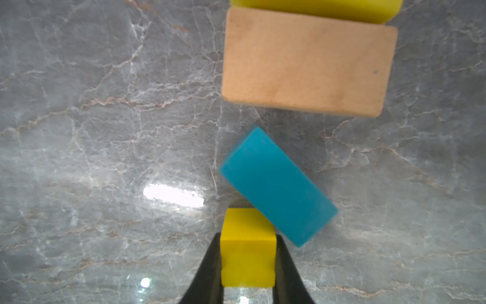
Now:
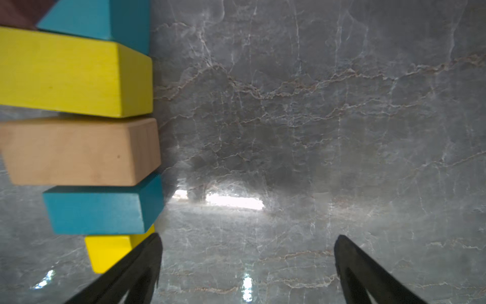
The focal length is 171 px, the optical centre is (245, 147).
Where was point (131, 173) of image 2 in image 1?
[380, 98]
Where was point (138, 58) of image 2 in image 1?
out of view
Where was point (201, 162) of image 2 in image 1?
[389, 117]
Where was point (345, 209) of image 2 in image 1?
out of view
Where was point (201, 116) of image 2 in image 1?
[405, 59]
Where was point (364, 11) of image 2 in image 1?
out of view
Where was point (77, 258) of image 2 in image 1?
[202, 229]
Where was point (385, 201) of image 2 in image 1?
out of view
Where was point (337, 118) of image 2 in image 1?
out of view
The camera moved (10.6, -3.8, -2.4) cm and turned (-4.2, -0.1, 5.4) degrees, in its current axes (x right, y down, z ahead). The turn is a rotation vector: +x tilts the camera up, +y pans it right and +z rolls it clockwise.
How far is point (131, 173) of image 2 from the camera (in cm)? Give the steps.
Same point in image 1: (380, 98)
Lens distortion: small
Corrected for the turn = (380, 98) rotated by (4.2, 0.1, -5.4) degrees = (378, 71)
Shift in x = 378 − 131 = 247 px
Pixels from centre = 378 − 245 = 133 px
Depth = (focal length × move right − pixels from centre × move ahead) / shift = (171 × 10.6 − 133 × (-2.4)) / 247 = (1812.6 − (-319.2)) / 247 = 2131.8 / 247 = 8.6 cm
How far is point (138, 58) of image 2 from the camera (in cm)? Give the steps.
Same point in image 1: out of view, so can't triangulate
Depth by eye ≈ 8.5 cm
